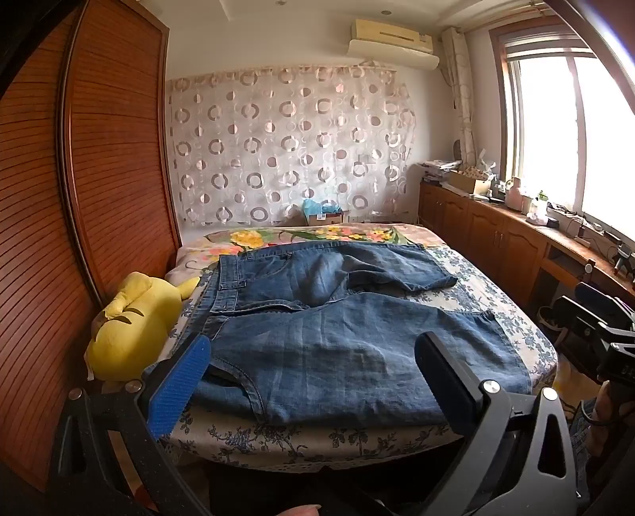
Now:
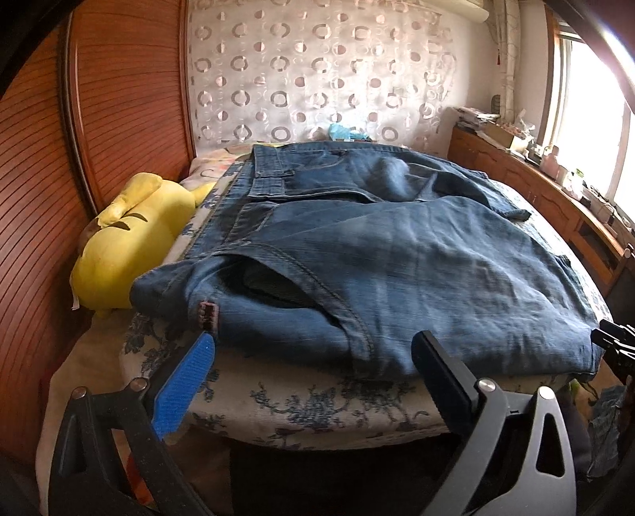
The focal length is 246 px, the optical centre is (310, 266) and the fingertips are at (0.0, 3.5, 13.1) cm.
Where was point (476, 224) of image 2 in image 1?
[373, 315]
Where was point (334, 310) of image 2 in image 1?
[247, 388]
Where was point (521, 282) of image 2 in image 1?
[405, 356]
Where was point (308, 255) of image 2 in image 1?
[235, 358]
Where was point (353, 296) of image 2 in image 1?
[259, 380]
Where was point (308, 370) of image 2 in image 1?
[238, 418]
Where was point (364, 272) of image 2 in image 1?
[269, 365]
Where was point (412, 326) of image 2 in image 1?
[291, 397]
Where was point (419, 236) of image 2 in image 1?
[306, 340]
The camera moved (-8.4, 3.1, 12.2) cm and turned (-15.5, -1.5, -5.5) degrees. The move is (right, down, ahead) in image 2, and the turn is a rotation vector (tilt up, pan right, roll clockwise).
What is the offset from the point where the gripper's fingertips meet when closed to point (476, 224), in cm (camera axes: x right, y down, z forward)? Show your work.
In image 1: (373, 315)
Lens distortion: too large to triangulate
Depth by eye: about 22.1 cm
Right of the camera: about 18.0 cm
Down from the camera: about -4.5 cm
Offset = (right, down, depth) - fingertips = (18.0, -4.5, 22.1) - (0.0, 3.5, 13.1) = (18.0, -8.0, 9.0) cm
Between the fingers? no
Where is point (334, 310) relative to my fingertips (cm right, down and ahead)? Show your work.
In image 1: (247, 388)
Lens distortion: too large to triangulate
Depth by eye: about 14.3 cm
Right of the camera = (x - centre x) * depth / focal length = (334 - 310) * 14.3 / 246 = 1.4 cm
Down from the camera = (y - centre y) * depth / focal length = (310 - 266) * 14.3 / 246 = 2.6 cm
Offset = (right, down, depth) - fingertips = (1.4, 2.6, 14.3) - (0.0, 3.5, 13.1) = (1.4, -0.9, 1.2) cm
Between the fingers? maybe
